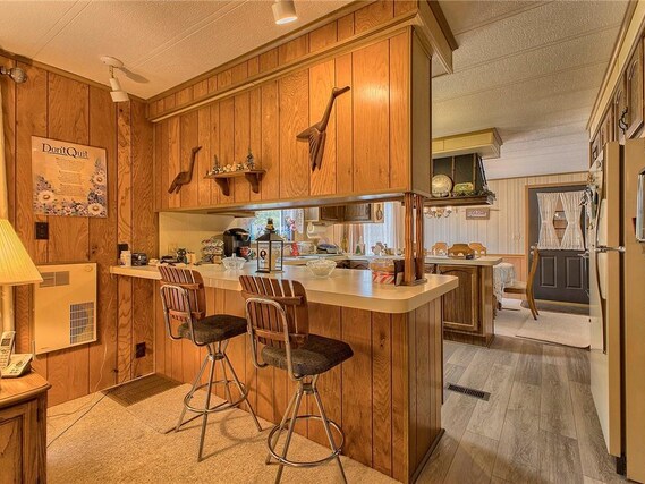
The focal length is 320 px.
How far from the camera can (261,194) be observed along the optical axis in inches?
92.4

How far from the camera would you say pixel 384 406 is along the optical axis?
1.69 m

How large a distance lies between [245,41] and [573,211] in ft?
21.9

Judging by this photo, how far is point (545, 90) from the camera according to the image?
2.75 m

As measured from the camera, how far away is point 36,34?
6.68ft

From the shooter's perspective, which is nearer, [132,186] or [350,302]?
[350,302]

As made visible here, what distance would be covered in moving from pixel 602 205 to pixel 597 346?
35.3 inches

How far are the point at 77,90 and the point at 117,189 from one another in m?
0.80

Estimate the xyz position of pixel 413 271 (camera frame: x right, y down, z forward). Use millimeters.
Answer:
(491, 159, 1741)

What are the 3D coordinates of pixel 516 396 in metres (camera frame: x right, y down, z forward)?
(1.52, 1.21, 2.51)

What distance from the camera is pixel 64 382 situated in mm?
2471

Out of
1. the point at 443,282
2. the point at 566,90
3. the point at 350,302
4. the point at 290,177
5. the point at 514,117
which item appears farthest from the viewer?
the point at 514,117

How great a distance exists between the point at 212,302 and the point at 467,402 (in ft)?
6.90

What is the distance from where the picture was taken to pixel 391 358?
5.46 feet

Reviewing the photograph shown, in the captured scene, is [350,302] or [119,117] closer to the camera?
[350,302]

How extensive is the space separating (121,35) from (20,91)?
0.93m

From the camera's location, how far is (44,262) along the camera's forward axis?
2392 mm

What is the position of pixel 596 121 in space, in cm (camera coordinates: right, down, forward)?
(268, -118, 313)

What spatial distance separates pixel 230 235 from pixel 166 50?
162 centimetres

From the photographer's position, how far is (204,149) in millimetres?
2710

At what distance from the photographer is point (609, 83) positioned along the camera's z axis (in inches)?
96.6

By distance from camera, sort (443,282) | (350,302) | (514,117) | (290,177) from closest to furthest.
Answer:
(350,302)
(443,282)
(290,177)
(514,117)
